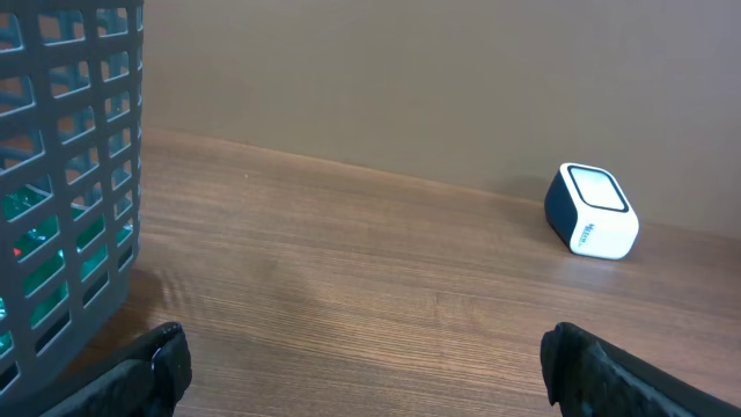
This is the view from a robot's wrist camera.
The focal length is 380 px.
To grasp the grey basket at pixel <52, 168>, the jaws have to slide left.
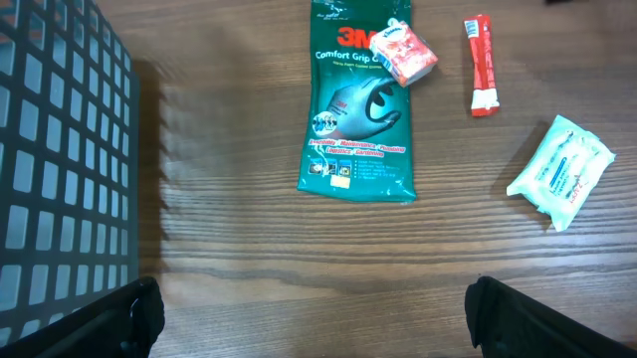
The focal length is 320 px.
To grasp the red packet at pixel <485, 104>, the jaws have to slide right.
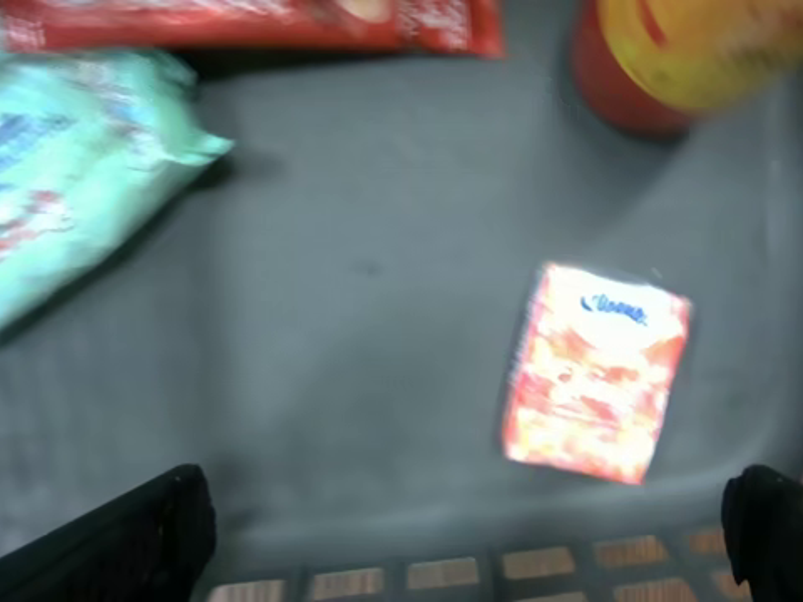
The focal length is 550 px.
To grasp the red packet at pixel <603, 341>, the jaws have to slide right.
